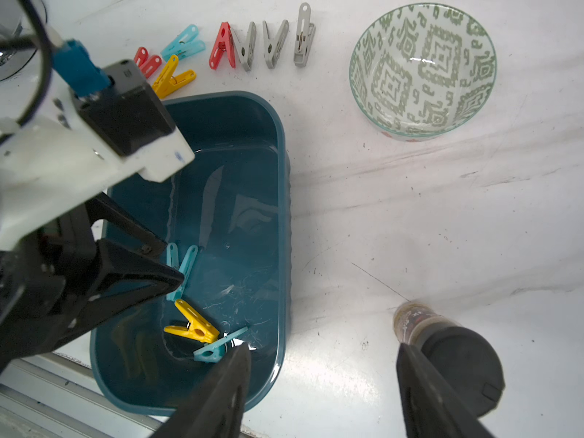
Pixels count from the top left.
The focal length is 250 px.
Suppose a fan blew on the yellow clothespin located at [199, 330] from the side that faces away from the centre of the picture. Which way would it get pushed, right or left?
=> right
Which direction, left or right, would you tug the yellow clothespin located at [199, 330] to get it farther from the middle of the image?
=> left
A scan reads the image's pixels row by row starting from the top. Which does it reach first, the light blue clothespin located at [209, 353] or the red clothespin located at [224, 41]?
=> the red clothespin
